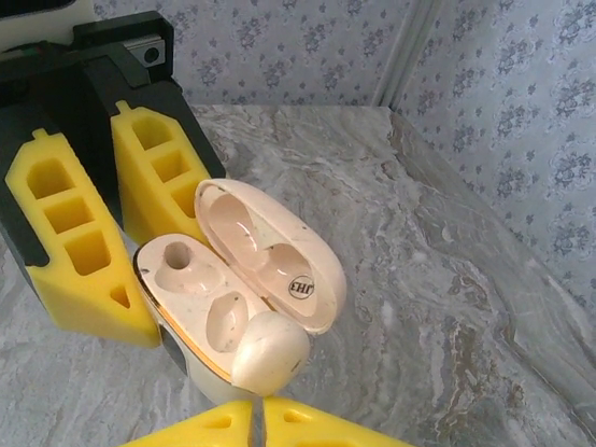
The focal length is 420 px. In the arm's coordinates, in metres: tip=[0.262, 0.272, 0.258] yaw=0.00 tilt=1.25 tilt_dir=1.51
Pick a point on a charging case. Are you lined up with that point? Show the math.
Charging case: pixel (241, 302)
Going straight down, the gripper lands at: (258, 417)
Gap right in the picture ~ -0.006 m
Gap up in the picture ~ 0.026 m
Picture right, in the arm's axes = (cos(yaw), sin(yaw)) = (cos(0.00), sin(0.00)) = (1.000, 0.000)
Picture up, in the arm's axes = (-sin(yaw), cos(yaw)) = (0.000, 1.000)
Move = gap right * picture right + gap up * picture up = -0.006 * (1.000, 0.000) + 0.026 * (0.000, 1.000) = (-0.006, 0.026) m
New position = tip + move = (0.262, 0.272) + (-0.006, 0.026) = (0.256, 0.298) m
Distance to move = sqrt((-0.006)**2 + 0.026**2) = 0.027 m
Lined up (within 0.02 m)? 0.027 >= 0.02, so no
